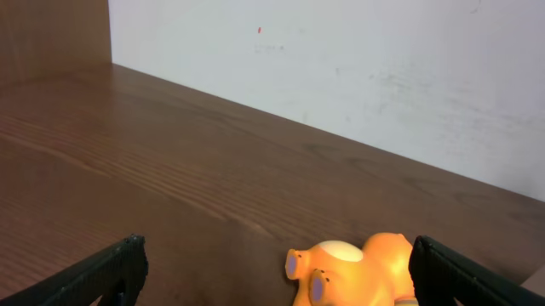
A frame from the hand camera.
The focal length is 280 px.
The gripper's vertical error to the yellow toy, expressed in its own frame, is 11.3 centimetres down.
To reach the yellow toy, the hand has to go right.
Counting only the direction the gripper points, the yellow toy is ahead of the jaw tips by 8.4 centimetres.
